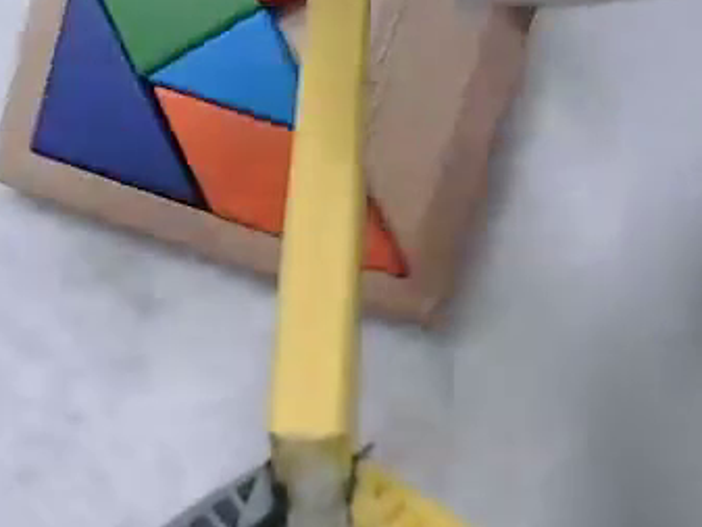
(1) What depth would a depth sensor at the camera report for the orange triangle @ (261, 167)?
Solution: 23.5 cm
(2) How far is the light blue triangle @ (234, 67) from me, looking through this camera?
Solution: 23.6 cm
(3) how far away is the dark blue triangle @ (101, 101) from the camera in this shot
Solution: 24.4 cm
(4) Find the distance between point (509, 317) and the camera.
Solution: 22.8 cm
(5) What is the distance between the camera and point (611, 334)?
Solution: 22.2 cm
